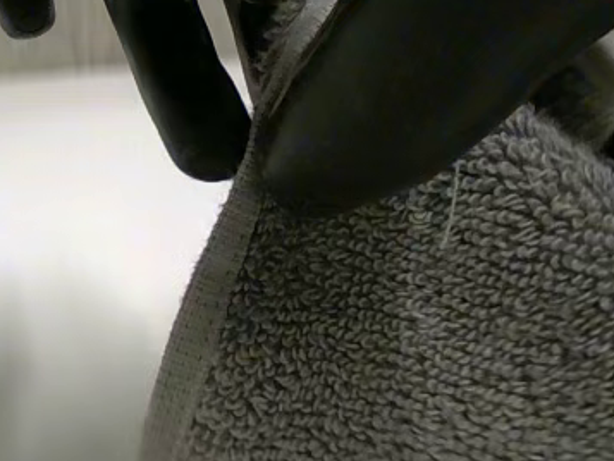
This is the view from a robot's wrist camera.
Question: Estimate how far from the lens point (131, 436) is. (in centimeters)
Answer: Its depth is about 30.0 centimeters.

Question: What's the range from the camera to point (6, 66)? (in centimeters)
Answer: Its depth is about 63.7 centimeters.

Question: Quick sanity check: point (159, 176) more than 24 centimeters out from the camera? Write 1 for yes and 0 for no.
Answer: 1

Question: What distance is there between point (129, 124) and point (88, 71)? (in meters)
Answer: The distance is about 0.149 meters.

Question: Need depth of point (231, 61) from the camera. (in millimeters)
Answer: Somewhere near 735 millimeters.

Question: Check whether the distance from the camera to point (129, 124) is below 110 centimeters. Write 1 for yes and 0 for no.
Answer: 1

